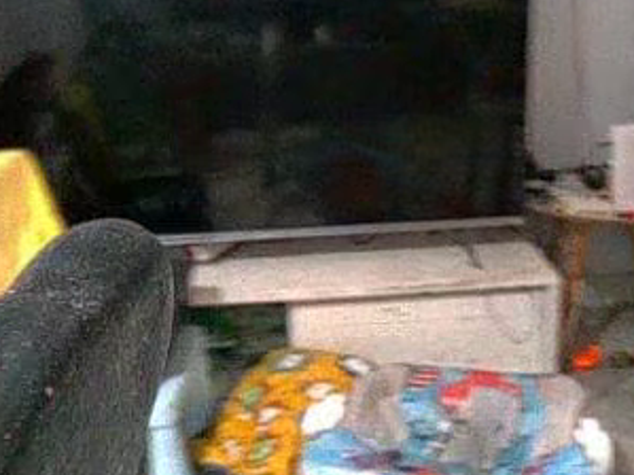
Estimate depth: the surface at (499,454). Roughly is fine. around 132 cm
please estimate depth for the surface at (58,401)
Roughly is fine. around 7 cm
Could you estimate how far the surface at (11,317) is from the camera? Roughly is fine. around 8 cm
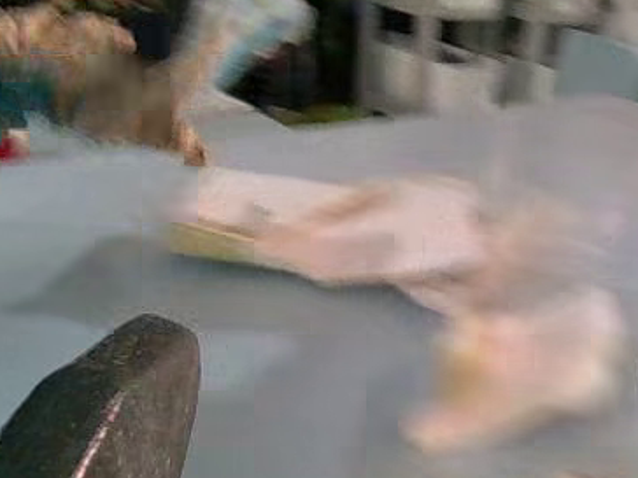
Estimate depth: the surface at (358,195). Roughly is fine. around 41 cm
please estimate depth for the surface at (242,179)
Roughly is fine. around 42 cm
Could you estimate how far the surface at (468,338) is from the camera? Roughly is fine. around 25 cm
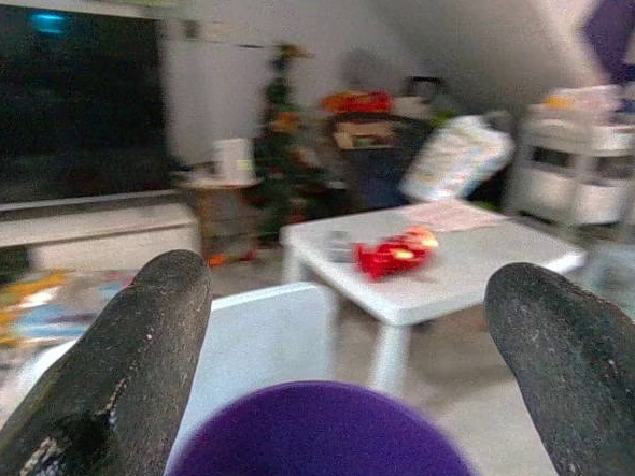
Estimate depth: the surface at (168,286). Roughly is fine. around 8 cm
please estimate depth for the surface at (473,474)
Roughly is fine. around 39 cm
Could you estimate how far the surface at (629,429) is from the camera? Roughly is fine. around 6 cm
